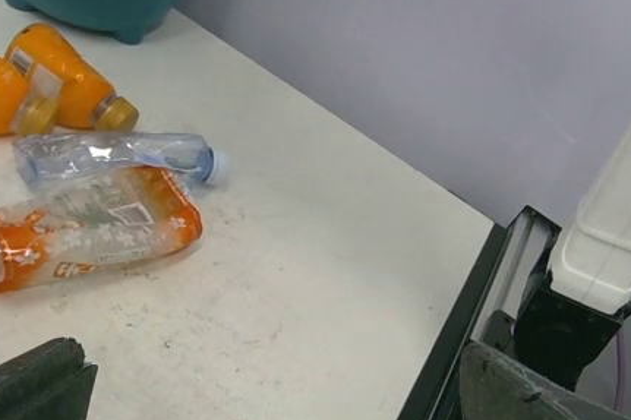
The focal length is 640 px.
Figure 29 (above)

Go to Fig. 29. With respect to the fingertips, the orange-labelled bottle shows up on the left side of the frame.
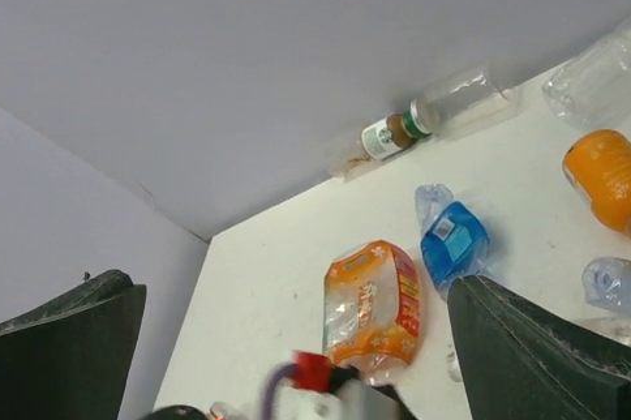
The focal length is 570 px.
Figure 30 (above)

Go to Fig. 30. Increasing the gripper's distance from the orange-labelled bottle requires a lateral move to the left.
